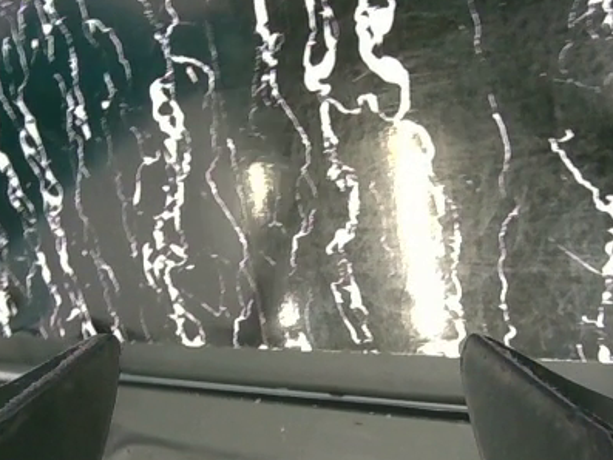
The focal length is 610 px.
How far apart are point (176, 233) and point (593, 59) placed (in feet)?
0.986

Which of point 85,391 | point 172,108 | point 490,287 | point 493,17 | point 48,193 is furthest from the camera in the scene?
point 48,193

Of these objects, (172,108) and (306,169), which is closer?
(306,169)

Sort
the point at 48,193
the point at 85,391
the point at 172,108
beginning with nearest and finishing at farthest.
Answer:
the point at 85,391, the point at 172,108, the point at 48,193

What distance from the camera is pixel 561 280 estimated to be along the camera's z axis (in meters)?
0.324

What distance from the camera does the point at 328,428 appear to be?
16.68 inches

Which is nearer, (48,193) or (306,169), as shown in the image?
(306,169)

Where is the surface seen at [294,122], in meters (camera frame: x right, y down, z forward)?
(-0.008, -0.067, 0.387)

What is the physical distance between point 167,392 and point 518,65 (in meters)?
0.370

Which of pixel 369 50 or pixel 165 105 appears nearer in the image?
pixel 369 50

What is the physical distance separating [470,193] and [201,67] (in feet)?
0.655

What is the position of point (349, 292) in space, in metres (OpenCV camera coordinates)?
(0.028, 0.041, 0.393)

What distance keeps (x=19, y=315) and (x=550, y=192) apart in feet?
1.680

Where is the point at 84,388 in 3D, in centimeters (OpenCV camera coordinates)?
(-4.6, 3.3, 12.1)

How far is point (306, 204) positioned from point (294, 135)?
4.5 cm

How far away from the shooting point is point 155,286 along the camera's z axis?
486 mm

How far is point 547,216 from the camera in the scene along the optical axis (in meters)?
0.321

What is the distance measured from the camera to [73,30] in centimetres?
46.9

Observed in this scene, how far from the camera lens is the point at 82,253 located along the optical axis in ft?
1.717

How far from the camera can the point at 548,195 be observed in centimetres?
31.8

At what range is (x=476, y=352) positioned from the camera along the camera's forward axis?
0.138m

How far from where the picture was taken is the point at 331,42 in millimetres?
363

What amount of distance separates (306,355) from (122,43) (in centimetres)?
26.2
